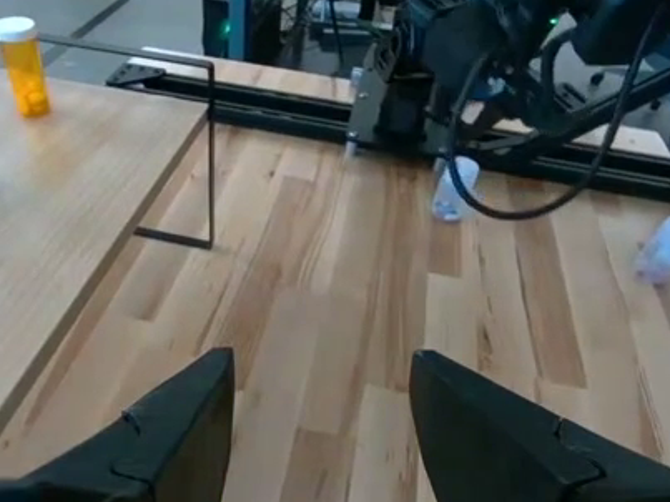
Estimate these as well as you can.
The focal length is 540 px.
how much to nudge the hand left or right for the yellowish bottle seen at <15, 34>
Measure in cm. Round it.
18 centimetres left
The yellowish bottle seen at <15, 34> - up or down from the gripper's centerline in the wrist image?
up
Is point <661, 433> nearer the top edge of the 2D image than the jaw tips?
no
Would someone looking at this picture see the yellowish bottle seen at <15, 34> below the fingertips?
no
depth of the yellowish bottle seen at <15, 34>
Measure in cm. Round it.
~35 centimetres
